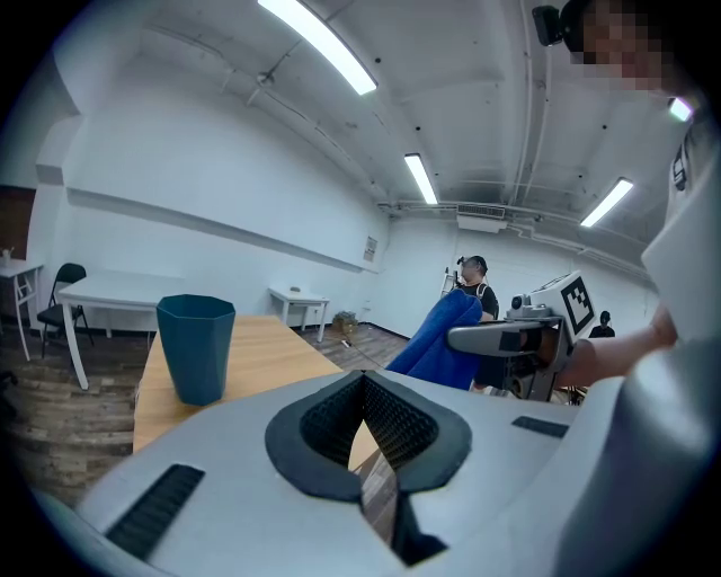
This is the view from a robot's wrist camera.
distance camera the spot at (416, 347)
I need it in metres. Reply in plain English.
Looks like 0.18 meters.
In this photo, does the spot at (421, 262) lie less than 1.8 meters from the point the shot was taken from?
No
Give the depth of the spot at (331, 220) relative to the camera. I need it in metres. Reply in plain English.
It's 3.05 meters away.
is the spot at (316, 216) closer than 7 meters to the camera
Yes
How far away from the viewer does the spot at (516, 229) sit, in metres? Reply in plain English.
Depth: 2.50 meters.
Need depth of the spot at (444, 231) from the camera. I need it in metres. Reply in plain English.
It's roughly 3.85 meters from the lens.
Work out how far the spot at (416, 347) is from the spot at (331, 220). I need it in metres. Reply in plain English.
3.23 meters
